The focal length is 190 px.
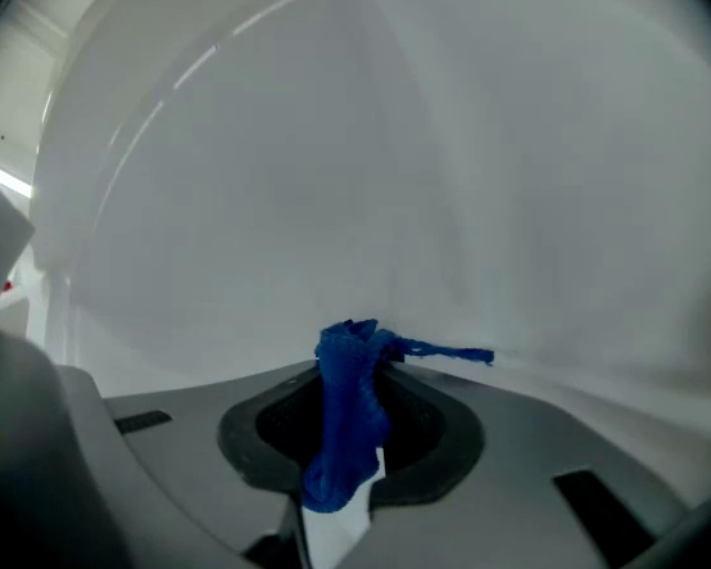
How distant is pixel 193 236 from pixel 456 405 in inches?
10.50

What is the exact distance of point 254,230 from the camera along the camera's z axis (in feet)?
0.57

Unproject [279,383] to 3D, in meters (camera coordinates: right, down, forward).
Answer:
(-0.032, 0.042, 0.075)

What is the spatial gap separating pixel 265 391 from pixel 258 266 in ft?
0.45

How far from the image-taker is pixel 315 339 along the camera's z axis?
165 millimetres

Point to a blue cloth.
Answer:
(349,412)

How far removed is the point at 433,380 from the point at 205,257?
232 mm

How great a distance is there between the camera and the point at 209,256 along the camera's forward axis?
18.0 centimetres

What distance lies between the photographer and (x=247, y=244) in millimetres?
175

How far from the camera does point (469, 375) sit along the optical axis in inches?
5.42

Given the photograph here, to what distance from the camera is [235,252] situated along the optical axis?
177 mm

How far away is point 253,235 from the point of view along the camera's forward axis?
174 mm

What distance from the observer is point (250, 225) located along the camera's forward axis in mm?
173

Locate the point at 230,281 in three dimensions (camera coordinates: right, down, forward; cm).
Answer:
(-12.8, -0.1, 18.0)
